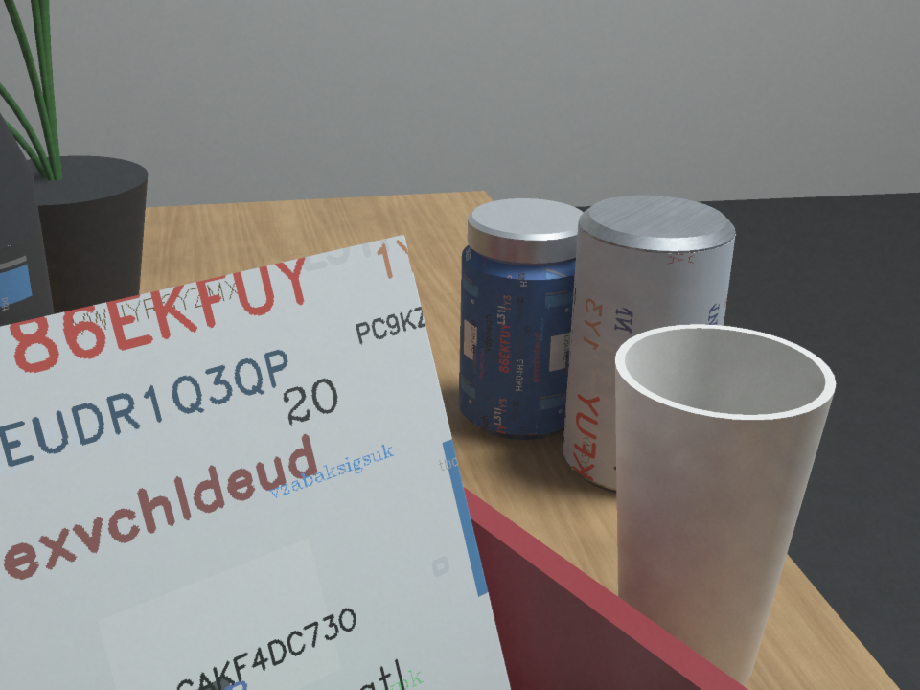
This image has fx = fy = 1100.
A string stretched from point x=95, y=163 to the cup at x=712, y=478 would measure 17.8 in.
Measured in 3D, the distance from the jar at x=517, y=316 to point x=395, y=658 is 9.5 in.
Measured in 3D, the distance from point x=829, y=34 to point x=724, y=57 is 12.6 in.
